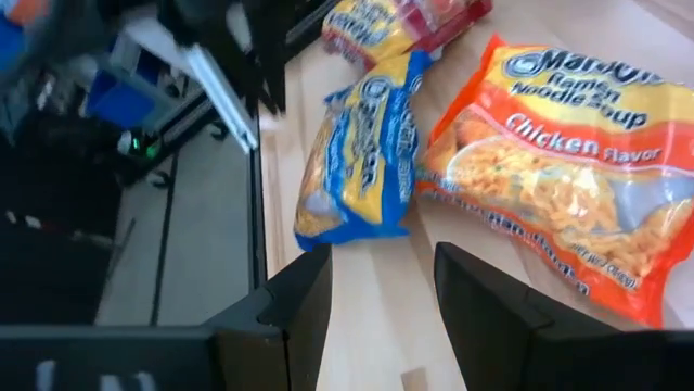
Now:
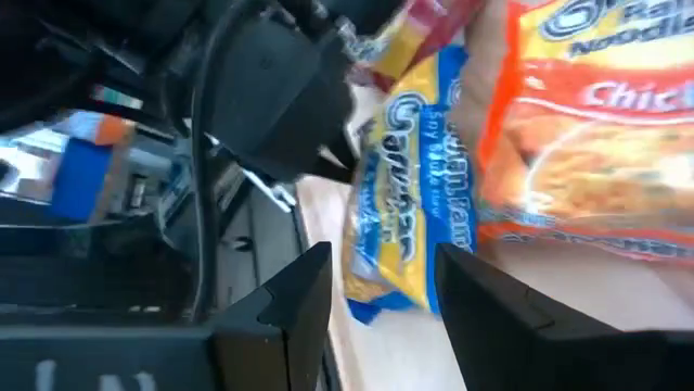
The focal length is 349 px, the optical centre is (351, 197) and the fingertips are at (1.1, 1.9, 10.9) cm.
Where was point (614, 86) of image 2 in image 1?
[524, 119]
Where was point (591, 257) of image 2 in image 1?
[472, 223]
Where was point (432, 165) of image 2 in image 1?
[390, 130]
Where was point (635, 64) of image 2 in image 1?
[540, 111]
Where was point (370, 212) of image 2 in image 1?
[337, 155]
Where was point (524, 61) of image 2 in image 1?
[485, 81]
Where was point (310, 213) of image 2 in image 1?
[270, 159]
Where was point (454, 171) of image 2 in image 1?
[404, 138]
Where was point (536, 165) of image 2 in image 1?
[461, 151]
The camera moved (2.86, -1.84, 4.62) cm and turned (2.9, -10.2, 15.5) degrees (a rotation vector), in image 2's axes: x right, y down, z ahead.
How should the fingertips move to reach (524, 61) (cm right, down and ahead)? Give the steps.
Same point in image 1: (485, 81)
Lens distortion: too large to triangulate
Depth by eye: about 13.9 cm
Right of the camera = (x - centre x) * depth / focal length = (524 - 351) * 13.9 / 349 = 6.9 cm
Down from the camera = (y - centre y) * depth / focal length = (61 - 197) * 13.9 / 349 = -5.4 cm
Offset = (right, down, depth) - fingertips = (6.9, -5.4, 13.9) - (1.1, 1.9, 10.9) = (5.8, -7.3, 3.0) cm
Between the fingers? no
